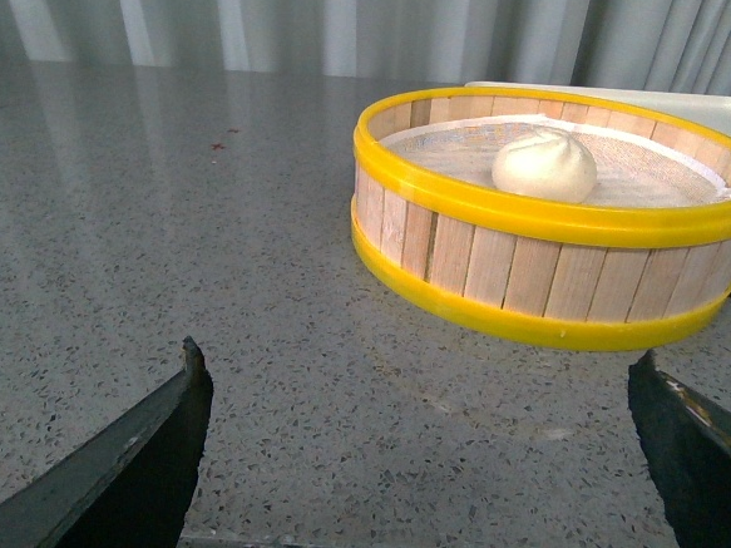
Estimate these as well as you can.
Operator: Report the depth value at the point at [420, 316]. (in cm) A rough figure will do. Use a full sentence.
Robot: The camera sees the point at [420, 316] at a depth of 24 cm.
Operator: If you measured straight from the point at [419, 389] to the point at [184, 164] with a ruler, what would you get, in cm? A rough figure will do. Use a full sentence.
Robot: In the real scene, the point at [419, 389] and the point at [184, 164] are separated by 29 cm, point to point.
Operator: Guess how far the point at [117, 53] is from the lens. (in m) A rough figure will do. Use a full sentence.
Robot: From the lens, the point at [117, 53] is about 0.74 m away.
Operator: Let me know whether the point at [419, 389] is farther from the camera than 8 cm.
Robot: yes
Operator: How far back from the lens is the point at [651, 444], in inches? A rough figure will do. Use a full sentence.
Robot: Measured from the camera, the point at [651, 444] is 4 in away.
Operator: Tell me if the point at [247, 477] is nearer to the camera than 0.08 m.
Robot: no
